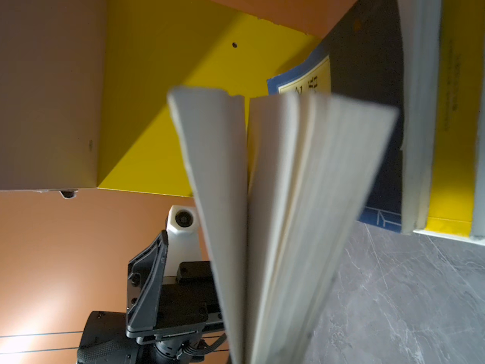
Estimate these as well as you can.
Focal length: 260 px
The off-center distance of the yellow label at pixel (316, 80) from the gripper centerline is 2.2 inches to the right.
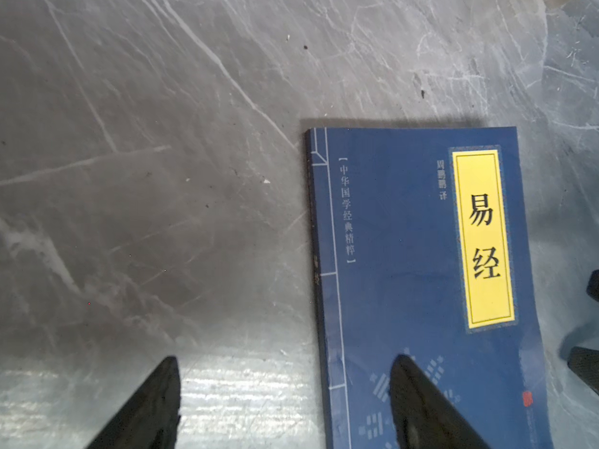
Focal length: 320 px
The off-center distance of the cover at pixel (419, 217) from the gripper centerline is 2.9 inches to the right.
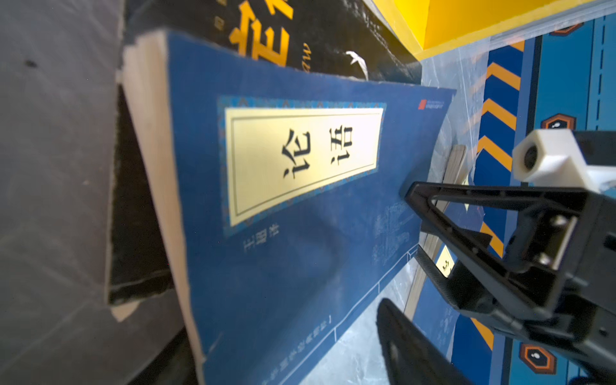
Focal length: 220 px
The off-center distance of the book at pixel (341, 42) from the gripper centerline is 1.0 inches to the right.
